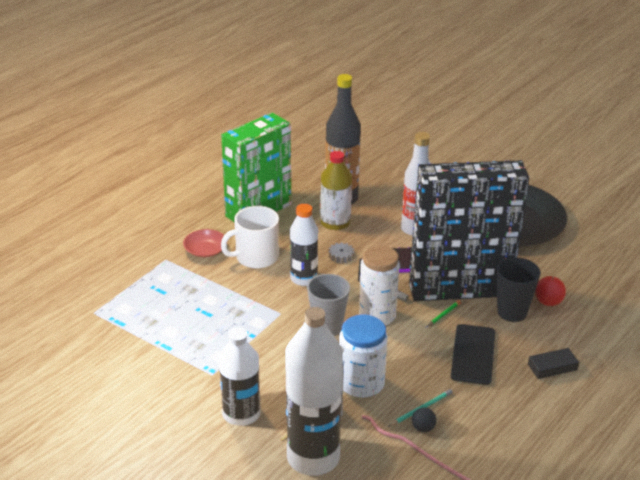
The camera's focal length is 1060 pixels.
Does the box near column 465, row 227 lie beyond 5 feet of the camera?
yes
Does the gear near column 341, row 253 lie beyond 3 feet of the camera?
yes
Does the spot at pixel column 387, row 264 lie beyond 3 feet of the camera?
yes
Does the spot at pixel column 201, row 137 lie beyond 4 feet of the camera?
yes
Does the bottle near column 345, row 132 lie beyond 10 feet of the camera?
no
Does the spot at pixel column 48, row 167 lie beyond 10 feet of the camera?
no
